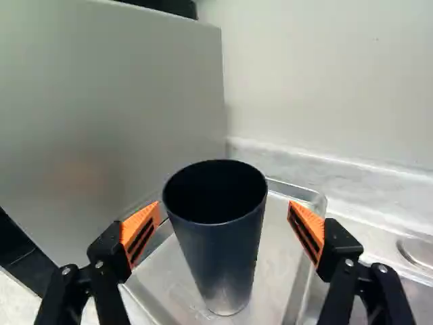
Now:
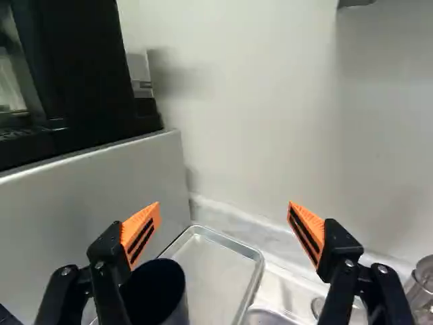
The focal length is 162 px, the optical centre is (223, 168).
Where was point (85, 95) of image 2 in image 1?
out of view
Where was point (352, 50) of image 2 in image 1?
out of view
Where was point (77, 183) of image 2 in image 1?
[103, 42]
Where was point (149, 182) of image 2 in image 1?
[189, 89]
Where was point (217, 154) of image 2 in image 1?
[265, 72]
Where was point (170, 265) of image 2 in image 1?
[232, 168]
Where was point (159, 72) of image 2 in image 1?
out of view
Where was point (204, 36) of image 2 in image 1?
out of view
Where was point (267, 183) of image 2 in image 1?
[336, 101]
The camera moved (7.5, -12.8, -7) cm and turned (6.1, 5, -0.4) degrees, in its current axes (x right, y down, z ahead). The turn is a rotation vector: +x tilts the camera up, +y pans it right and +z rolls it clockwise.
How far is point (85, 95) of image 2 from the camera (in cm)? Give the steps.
Same point in image 1: out of view, so can't triangulate
Estimated depth ≈ 24.0 cm
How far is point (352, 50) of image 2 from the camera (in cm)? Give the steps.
Same point in image 1: out of view, so can't triangulate
Estimated depth ≈ 24.5 cm
